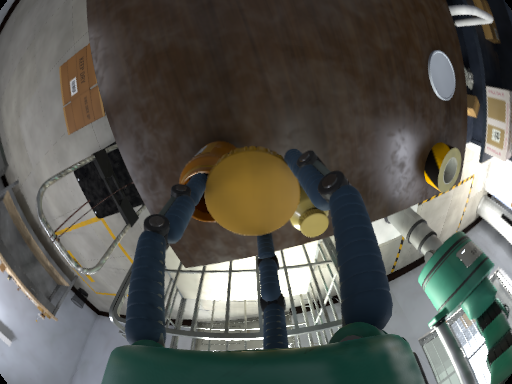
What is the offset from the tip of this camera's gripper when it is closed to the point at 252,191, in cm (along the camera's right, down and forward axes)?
(0.0, -0.6, -0.6)

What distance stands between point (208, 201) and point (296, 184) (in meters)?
0.078

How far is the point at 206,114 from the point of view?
0.336 meters

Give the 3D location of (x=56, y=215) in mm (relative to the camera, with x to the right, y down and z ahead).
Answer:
(-2269, 267, 1277)

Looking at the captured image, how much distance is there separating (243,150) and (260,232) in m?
0.080

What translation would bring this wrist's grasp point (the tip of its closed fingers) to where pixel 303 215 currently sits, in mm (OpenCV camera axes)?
(91, 38, 174)

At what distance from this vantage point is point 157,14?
0.226 metres

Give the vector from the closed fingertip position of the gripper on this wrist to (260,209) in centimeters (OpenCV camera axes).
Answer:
(0.7, 1.0, 0.2)

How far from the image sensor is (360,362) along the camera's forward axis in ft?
0.057

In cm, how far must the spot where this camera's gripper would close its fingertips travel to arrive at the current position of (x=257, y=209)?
1.2

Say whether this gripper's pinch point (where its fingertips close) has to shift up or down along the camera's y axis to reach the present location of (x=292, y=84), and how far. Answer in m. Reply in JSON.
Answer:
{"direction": "up", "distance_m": 0.210}

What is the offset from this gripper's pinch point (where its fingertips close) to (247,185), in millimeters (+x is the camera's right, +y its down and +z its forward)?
(-4, -11, -8)

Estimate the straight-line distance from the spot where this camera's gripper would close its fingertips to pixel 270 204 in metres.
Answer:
0.017

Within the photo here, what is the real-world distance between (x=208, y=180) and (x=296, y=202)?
0.261 ft

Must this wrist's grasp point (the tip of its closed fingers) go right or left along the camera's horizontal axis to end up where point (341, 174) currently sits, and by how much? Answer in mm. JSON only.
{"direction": "right", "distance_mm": 42}

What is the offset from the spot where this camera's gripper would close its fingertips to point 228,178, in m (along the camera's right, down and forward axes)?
(-0.020, -0.016, -0.012)

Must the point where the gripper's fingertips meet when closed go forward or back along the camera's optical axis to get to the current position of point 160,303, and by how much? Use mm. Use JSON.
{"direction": "back", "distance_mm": 109}

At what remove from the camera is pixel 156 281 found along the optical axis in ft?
0.211

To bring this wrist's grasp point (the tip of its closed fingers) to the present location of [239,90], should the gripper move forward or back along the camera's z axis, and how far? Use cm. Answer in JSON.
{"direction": "forward", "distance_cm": 15.2}

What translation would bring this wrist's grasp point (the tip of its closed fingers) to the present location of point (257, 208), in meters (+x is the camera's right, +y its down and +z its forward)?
(0.004, 0.010, 0.002)
